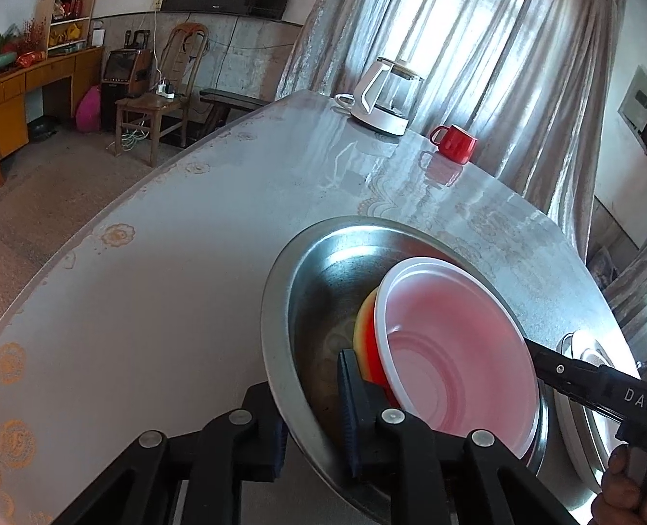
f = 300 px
(1) What's the range from the camera to the point at (520, 239)?
Solution: The camera is 46.9 cm from the point at (520, 239).
(2) Estimate depth: the point at (183, 145).
Solution: Maybe 187.3 cm.
(3) Which of the point at (165, 364) and the point at (253, 420) is at the greater distance from the camera?
Solution: Looks like the point at (165, 364).
(4) Is the distance from the camera to the point at (197, 280) smaller than the distance from the camera to the point at (303, 520)? Reply YES or NO.
Solution: NO
